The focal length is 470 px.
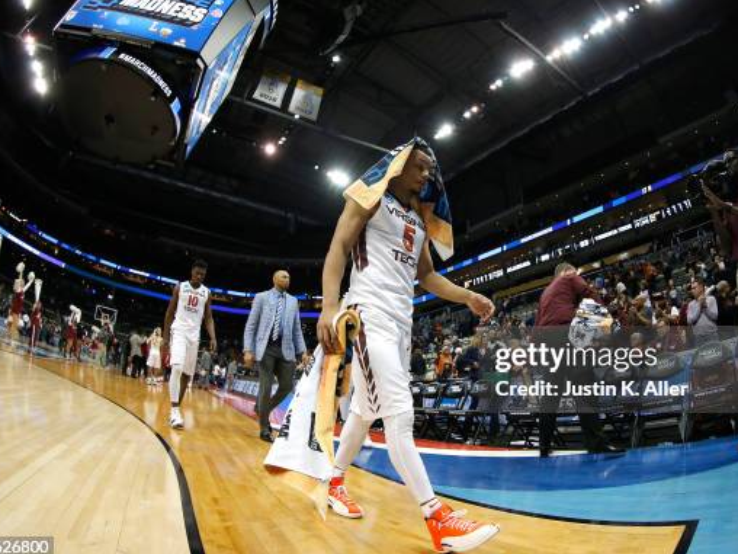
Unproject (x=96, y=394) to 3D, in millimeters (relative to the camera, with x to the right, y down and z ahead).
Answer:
(-4235, 1838, 7652)

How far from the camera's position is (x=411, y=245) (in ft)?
7.69

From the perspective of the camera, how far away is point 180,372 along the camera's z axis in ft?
18.5

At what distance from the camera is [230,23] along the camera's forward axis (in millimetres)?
8115

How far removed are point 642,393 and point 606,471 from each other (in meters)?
1.10

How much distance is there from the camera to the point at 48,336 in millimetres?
20618

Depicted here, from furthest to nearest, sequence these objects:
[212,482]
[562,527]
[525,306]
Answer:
[525,306] → [212,482] → [562,527]

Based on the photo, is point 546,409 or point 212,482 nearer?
point 212,482

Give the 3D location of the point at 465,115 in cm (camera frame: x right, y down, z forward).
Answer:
(379, -628, 1801)

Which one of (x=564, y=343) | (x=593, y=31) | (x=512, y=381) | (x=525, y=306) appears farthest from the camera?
(x=525, y=306)

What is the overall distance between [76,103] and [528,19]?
12.6 m

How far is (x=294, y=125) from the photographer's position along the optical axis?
65.1 ft

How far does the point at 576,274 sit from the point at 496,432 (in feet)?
7.63

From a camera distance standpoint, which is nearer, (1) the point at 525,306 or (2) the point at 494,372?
(2) the point at 494,372

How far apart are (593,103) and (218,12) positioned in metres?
14.2

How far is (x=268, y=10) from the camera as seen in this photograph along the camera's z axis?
31.0 ft

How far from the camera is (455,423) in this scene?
6.18 metres

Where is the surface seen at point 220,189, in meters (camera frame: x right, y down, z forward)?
(-8.52, -5.03, 27.61)

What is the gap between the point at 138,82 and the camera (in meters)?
8.74

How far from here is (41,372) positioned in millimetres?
9321

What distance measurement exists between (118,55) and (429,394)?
24.9 ft

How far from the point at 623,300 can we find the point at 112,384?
10.4 m

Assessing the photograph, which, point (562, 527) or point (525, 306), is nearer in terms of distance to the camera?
point (562, 527)
